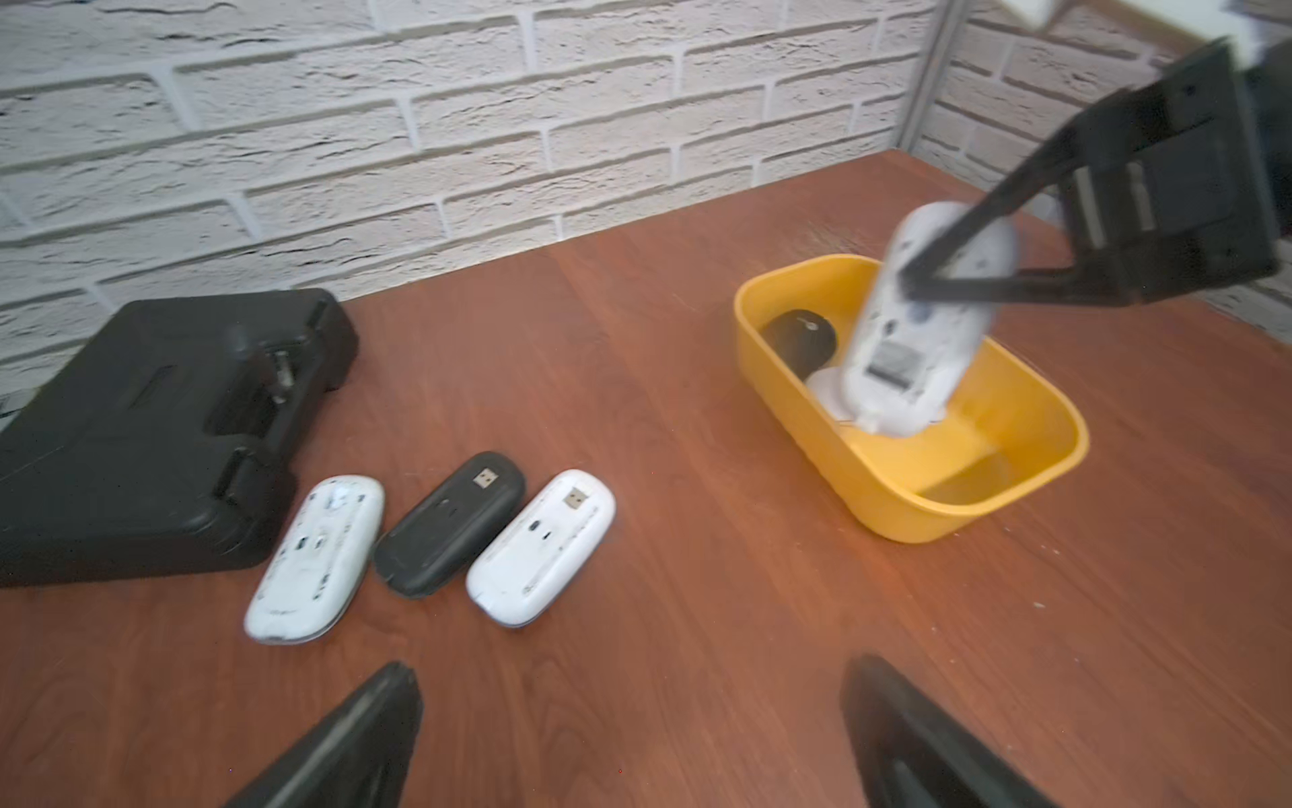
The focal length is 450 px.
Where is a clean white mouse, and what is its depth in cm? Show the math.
Position in the image: (542, 549)
Edges: (513, 520), (574, 575)
Size in the image = sqrt((574 - 513)^2 + (575 - 520)^2) = 82 px
Real size: about 5.4 cm
Depth = focal length * real size / size in the image = 450 * 5.4 / 82 = 29.6 cm
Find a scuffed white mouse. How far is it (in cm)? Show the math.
Position in the image: (318, 559)
Edges: (281, 543), (361, 582)
Size in the image = sqrt((361 - 281)^2 + (582 - 543)^2) = 89 px
Real size: about 5.9 cm
Depth = focal length * real size / size in the image = 450 * 5.9 / 89 = 29.8 cm
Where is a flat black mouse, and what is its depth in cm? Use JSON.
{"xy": [451, 524], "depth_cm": 30.7}
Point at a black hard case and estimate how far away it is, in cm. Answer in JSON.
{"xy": [140, 433], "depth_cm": 31.1}
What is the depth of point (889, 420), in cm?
26.8
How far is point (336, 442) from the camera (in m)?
0.385
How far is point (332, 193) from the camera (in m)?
0.482
